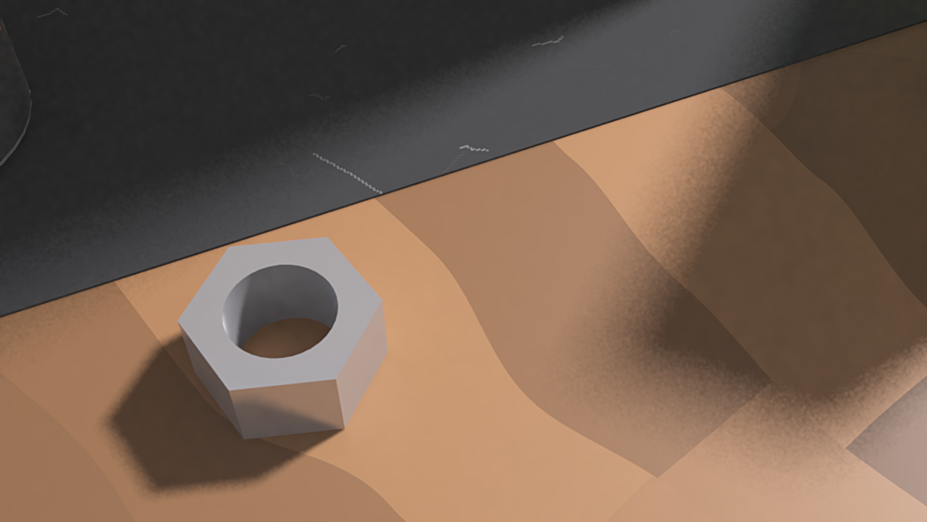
Operator: Give the depth of the nut seen at [270, 297] relative to the camera. Answer in cm.
Robot: 23.9 cm
Operator: I'd like the distance from the camera to the point at [546, 486]. Answer in cm.
Robot: 22.2 cm
Operator: How much distance lies between the point at [363, 183] and the nut seen at [270, 297], point to point? Answer in cm.
Robot: 3.9 cm
Operator: Tell me the depth offset from the point at [821, 517] to the point at [481, 143]. Answer in cm.
Robot: 5.5 cm
Operator: Camera-to-point at [285, 379] range? Answer in cm.
Robot: 21.7 cm
